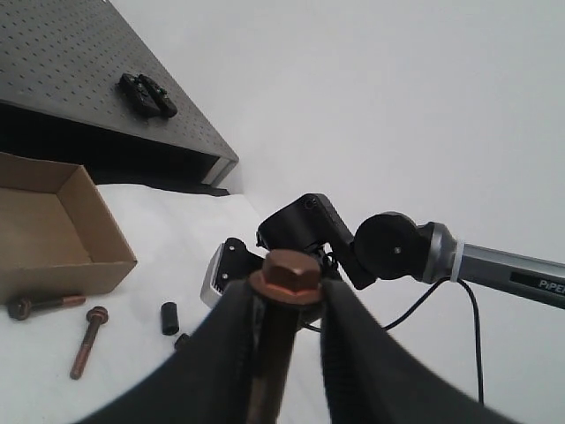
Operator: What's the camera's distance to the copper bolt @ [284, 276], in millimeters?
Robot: about 108mm
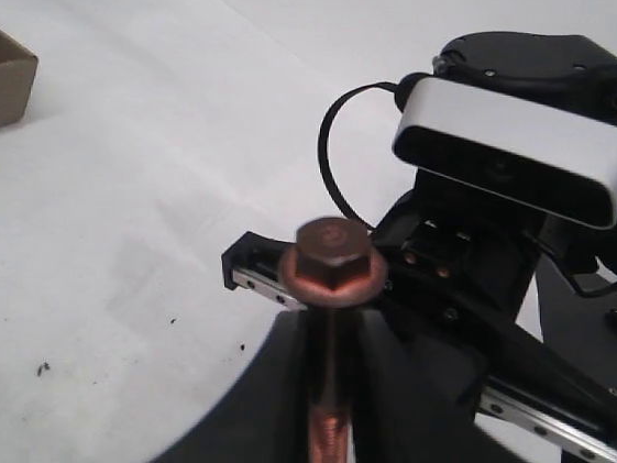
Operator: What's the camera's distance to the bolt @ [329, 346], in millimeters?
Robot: about 102mm
